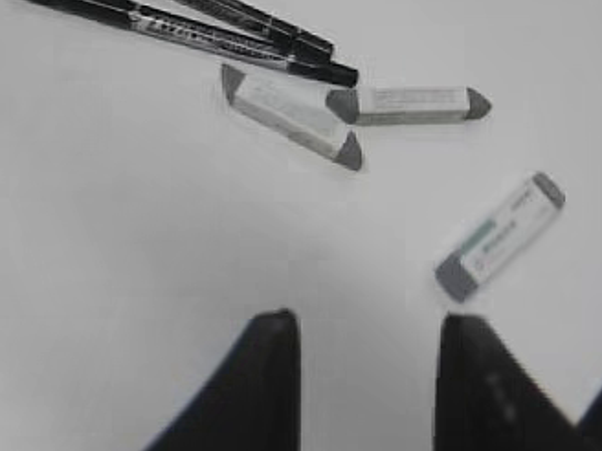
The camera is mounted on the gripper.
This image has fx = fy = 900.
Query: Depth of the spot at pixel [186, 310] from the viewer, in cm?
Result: 31.5 cm
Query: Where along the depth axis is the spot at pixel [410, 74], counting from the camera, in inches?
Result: 13.8 in
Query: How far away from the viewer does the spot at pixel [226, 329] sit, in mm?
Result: 315 mm
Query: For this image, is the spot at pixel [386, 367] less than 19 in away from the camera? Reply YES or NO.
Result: YES
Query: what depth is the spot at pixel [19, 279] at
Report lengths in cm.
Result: 31.1 cm
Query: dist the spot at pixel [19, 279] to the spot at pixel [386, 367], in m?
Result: 0.128 m
